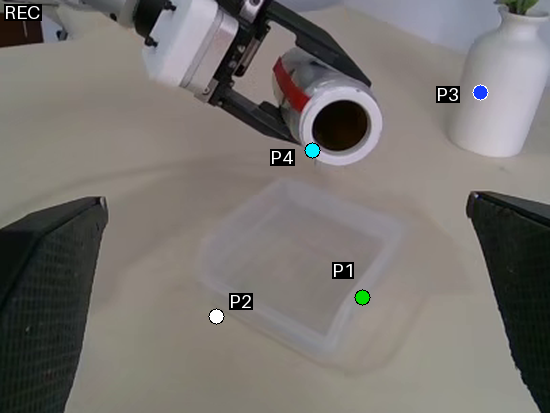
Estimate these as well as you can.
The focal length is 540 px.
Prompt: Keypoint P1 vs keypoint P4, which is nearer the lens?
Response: keypoint P4

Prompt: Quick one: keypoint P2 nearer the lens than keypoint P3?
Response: yes

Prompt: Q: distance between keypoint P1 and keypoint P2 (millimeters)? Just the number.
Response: 99

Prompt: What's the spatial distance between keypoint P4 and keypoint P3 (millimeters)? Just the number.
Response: 318

